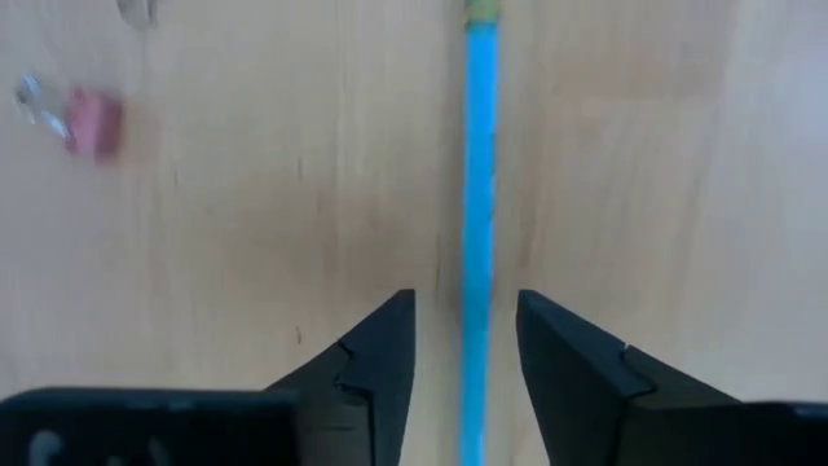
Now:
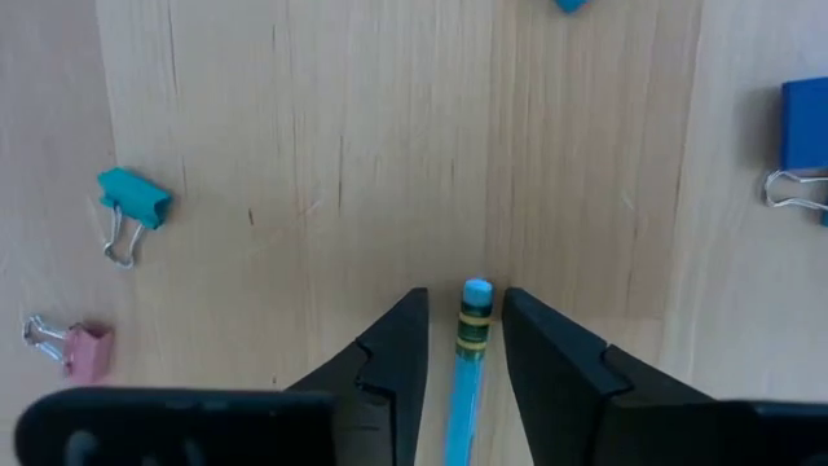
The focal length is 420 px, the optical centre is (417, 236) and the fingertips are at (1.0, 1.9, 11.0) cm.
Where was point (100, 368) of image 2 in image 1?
[105, 144]
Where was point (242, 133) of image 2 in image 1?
out of view
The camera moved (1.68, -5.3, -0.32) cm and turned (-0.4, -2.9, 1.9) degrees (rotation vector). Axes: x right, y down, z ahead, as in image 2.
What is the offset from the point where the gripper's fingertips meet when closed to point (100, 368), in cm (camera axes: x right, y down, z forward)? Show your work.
In image 1: (105, 144)
Lens distortion: small
Corrected for the turn = (105, 144) rotated by (0.4, 2.9, -1.9) degrees = (134, 154)
Disparity in y = 154 - 368 = -214 px
Pixels from centre = 154 - 236 = -82 px
Depth = (focal length × move down - pixels from centre × move ahead) / disparity = (420 × (-5.3) - (-82) × (-0.32)) / (-214) = (-2226 - 26.24) / (-214) = -2252.24 / (-214) = 10.5 cm
Right of the camera = (x - centre x) × depth / focal length = (100 - 417) × 10.5 / 420 = -7.9 cm
Down from the camera = (y - centre y) × depth / focal length = (368 - 236) × 10.5 / 420 = 3.3 cm
Offset = (right, down, depth) - fingertips = (-7.9, 3.3, 10.5) - (1.0, 1.9, 11.0) = (-8.9, 1.4, -0.5) cm
Is that point where the fingertips would close? no
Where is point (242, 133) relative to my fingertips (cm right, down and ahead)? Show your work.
In image 1: out of view, so can't triangulate
Estimated depth ≈ 9.8 cm
Right of the camera = (x - centre x) × depth / focal length = (242 - 417) × 9.8 / 420 = -4.1 cm
Down from the camera = (y - centre y) × depth / focal length = (133 - 236) × 9.8 / 420 = -2.4 cm
Offset = (right, down, depth) - fingertips = (-4.1, -2.4, 9.8) - (1.0, 1.9, 11.0) = (-5.1, -4.3, -1.2) cm
Is that point where the fingertips would close? no
